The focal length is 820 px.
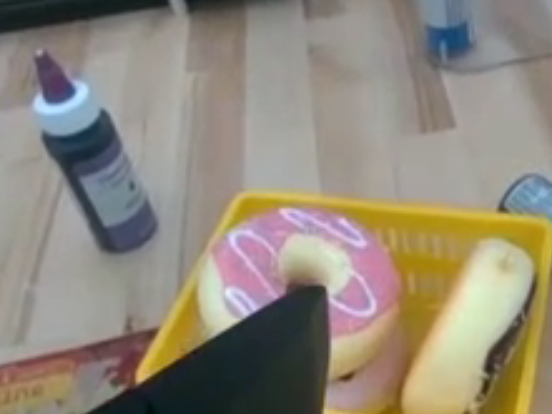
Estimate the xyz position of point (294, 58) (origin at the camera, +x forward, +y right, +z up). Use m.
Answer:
(0.592, 0.015, 0.107)

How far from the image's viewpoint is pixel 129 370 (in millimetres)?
403

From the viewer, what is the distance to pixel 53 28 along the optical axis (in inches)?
27.20

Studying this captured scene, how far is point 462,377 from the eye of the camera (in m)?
0.295

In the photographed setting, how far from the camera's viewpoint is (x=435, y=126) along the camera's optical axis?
50.1 cm

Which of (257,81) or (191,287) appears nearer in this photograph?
(191,287)

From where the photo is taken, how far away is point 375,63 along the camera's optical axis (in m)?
0.566

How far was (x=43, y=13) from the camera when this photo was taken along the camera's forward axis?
0.693m

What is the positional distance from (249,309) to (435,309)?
0.104 metres

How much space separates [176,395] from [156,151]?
1.561ft

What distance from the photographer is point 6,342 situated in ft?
1.483

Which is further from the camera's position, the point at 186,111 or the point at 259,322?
the point at 186,111

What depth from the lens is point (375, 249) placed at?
0.352 metres

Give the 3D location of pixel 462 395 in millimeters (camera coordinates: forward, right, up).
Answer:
(296, 69, -70)

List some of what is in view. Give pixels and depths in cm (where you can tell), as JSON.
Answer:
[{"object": "pink-iced doughnut", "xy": [302, 272]}, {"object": "long yellow pastry", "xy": [472, 332], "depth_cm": 29.3}]

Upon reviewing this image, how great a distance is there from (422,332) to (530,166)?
0.437 ft

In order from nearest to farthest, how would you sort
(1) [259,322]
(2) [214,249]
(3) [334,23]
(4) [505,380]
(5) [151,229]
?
(1) [259,322] → (4) [505,380] → (2) [214,249] → (5) [151,229] → (3) [334,23]

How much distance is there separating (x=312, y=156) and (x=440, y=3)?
131 mm
